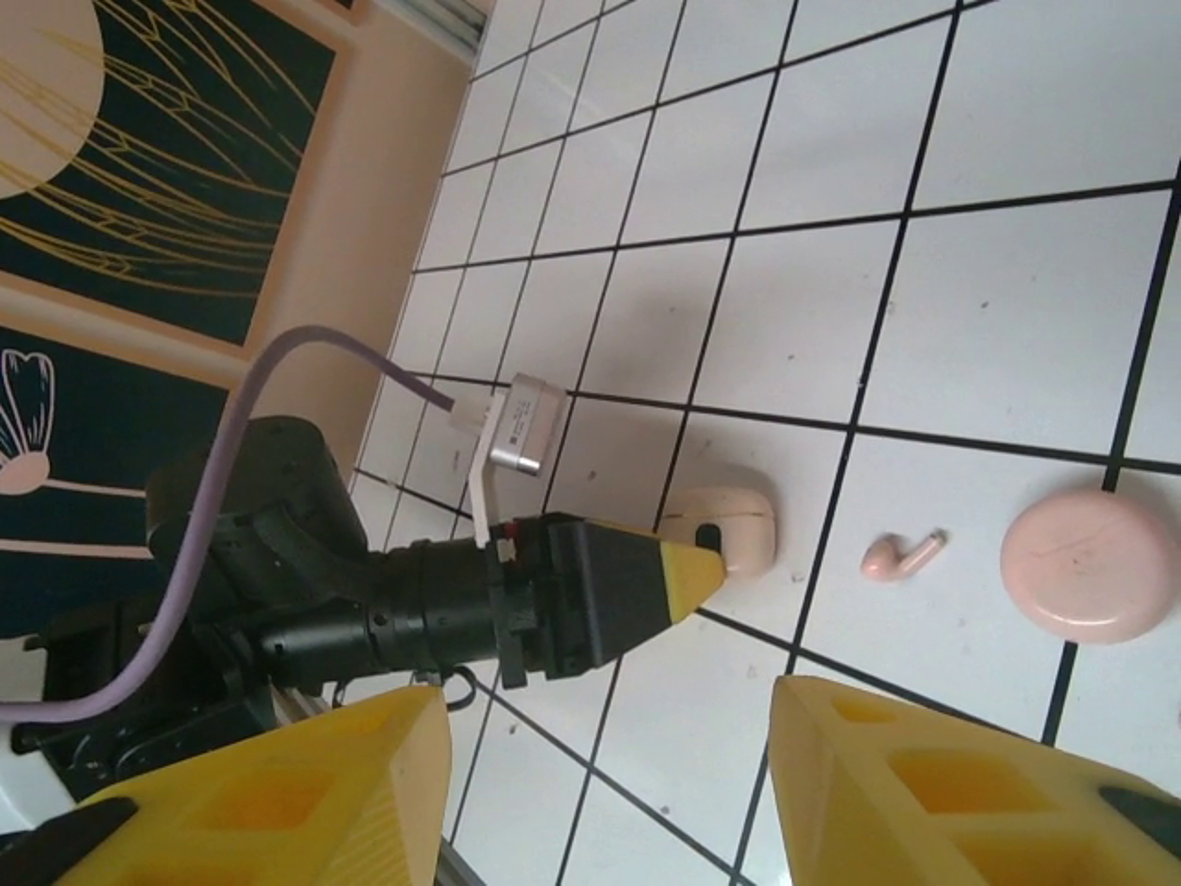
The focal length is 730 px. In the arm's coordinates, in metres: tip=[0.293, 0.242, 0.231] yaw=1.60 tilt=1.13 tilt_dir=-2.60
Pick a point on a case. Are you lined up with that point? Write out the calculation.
Case: at (724, 525)
Where the gripper would land if lowered straight down: (1105, 756)
Gap right in the picture ≈ -0.117 m
Gap up in the picture ≈ 0.102 m
Picture right, in the arm's axes = (cos(yaw), sin(yaw)) = (cos(1.60), sin(1.60)) = (-0.029, 1.000)
Picture up, in the arm's axes = (-sin(yaw), cos(yaw)) = (-1.000, -0.029)
Move = gap right × picture right + gap up × picture up = -0.117 × (-0.029, 1.000) + 0.102 × (-1.000, -0.029) = (-0.099, -0.120) m
New position = tip + move = (0.293, 0.242) + (-0.099, -0.120) = (0.194, 0.122) m
Length of the move = √((-0.099)² + (-0.120)²) = 0.156 m
Lined up (within 0.02 m)? 0.156 ≥ 0.02, so no
